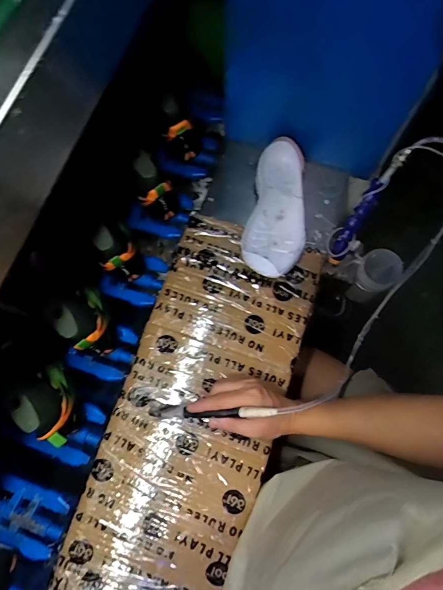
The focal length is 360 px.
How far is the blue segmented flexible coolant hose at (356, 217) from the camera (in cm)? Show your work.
Endpoints: (379, 178), (332, 259)
Real size ~ 14.2 cm
Size in the image = sqrt((379 - 332)**2 + (259 - 178)**2) = 94 px
Distance from the camera = focal length * real size / size in the image = 360 * 14.2 / 94 = 54.4 cm
